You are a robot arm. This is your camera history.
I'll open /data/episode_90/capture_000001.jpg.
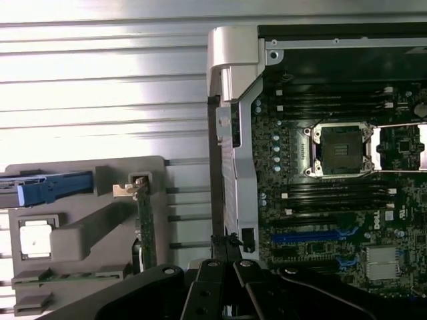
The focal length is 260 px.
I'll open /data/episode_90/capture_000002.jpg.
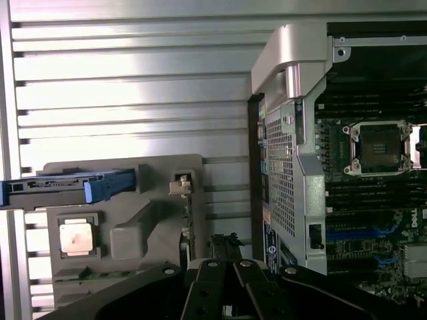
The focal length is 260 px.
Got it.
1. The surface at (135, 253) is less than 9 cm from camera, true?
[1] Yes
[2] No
2
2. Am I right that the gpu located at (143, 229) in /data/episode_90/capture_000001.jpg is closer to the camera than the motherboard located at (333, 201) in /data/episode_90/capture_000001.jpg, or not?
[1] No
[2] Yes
2
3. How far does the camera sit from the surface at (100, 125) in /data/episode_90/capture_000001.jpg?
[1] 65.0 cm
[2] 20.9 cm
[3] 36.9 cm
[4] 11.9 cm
3
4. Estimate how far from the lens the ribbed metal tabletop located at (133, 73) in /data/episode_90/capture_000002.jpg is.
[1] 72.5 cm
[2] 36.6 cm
2
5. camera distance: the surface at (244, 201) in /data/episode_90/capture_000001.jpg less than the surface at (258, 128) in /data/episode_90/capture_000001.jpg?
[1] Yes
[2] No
1
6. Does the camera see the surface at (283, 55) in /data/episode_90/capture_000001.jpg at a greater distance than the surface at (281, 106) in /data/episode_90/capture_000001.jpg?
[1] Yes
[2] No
2
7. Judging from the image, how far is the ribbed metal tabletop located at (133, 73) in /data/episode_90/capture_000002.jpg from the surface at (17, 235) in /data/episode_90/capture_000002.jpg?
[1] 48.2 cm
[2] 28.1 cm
2
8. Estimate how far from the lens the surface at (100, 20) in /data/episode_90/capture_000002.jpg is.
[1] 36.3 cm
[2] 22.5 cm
1
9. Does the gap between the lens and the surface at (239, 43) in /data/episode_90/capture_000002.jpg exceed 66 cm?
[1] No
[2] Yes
1
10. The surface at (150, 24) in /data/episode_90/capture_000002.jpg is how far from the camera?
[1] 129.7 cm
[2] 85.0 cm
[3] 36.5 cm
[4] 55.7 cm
3
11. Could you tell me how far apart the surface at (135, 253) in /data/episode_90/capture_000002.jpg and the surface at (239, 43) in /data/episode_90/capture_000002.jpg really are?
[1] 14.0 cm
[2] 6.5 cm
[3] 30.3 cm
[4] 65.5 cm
3
